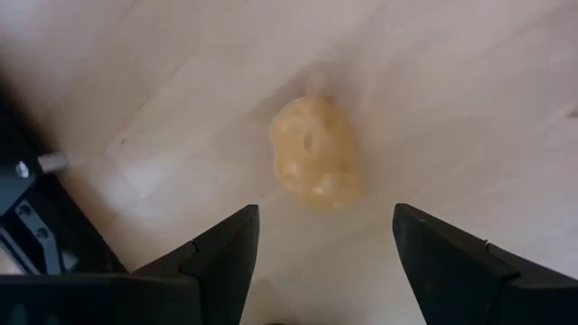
Q1. please estimate depth for point (437, 263)
Tell me briefly.
A1. 0.077 m, roughly.

Q2. What's the z-distance of point (332, 125) from the camera? Answer in a sentence.
A2. Its depth is about 0.134 m.

Q3. From this vantage point, how far off is point (327, 36)? Tell me briefly.
A3. 0.145 m or so.

Q4. Point (506, 180) closer than 0.07 m to the lens?
A4. no

Q5. Estimate, in the real 3D scene, the distance from point (151, 111) to point (327, 36). Tell me briefly.
A5. Straight line: 0.115 m.

Q6. Quick check: how far is point (437, 263) from point (332, 125)? Tell me briefly.
A6. Roughly 0.075 m.

Q7. Please report the distance between the lens and point (236, 235). Answer in a sentence.
A7. Its depth is about 0.081 m.

Q8. Quick one: depth of point (221, 230)? Tell me briefly.
A8. Estimated at 0.083 m.

